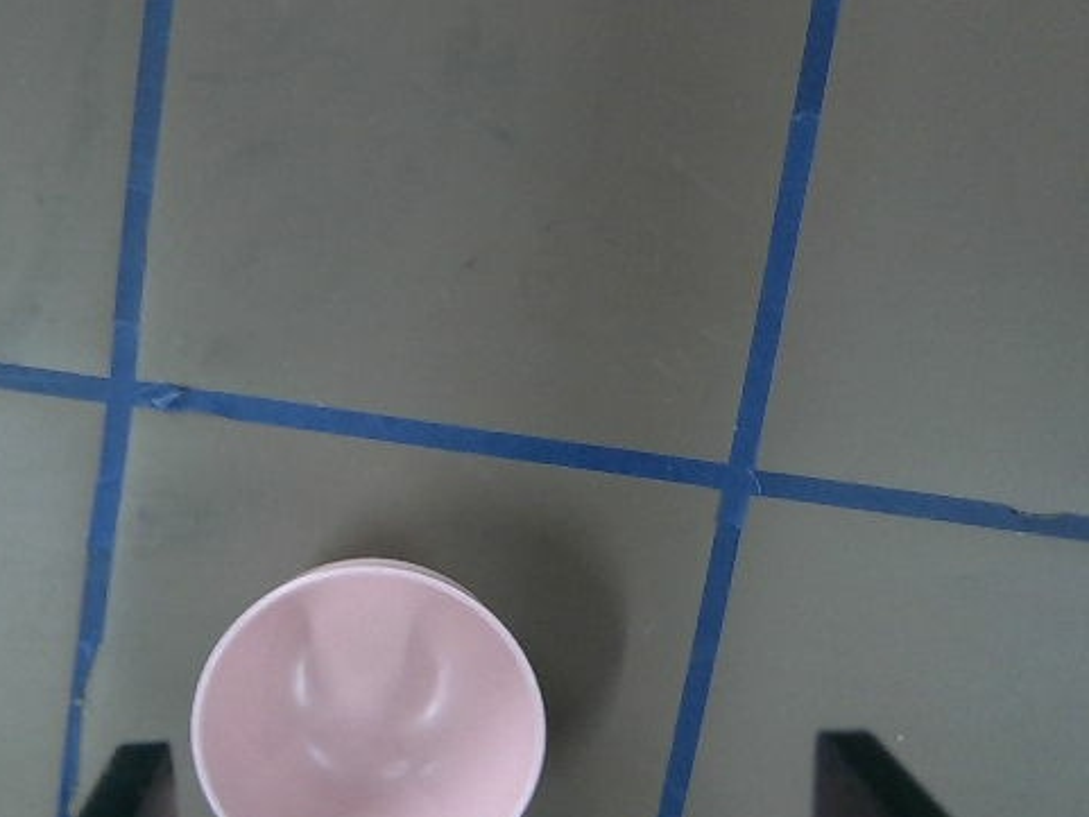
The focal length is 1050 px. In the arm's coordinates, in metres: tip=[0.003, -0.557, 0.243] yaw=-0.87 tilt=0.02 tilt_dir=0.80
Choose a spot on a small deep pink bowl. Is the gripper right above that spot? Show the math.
Small deep pink bowl: at (367, 741)
Where the gripper would land: (449, 485)
Gap right in the picture ≈ -0.034 m
Gap up in the picture ≈ -0.102 m
Picture right, in the arm's axes = (cos(yaw), sin(yaw)) = (cos(-0.87), sin(-0.87)) = (0.645, -0.764)
Picture up, in the arm's axes = (-sin(yaw), cos(yaw)) = (0.764, 0.645)
Move = gap right × picture right + gap up × picture up = -0.034 × (0.645, -0.764) + (-0.102) × (0.764, 0.645) = (-0.100, -0.040) m
Goal = tip + move = (0.003, -0.557) + (-0.100, -0.040) = (-0.097, -0.597) m
Distance to move = √((-0.100)² + (-0.040)²) = 0.108 m
Lined up (within 0.02 m)? 0.108 ≥ 0.02, so no
